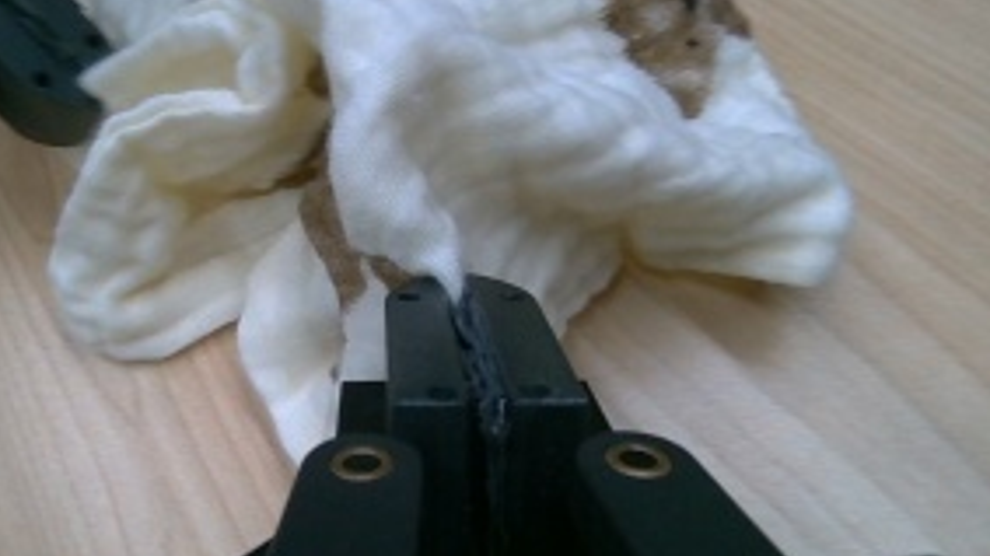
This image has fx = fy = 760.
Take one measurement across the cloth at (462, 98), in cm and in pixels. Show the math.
Real size ≈ 12.5 cm
Endpoints: (57, 235), (733, 7)
Size in pixels = √((733 - 57)² + (235 - 7)²) = 713 px
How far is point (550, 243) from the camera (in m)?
0.12
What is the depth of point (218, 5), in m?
0.13
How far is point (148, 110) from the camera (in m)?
0.12
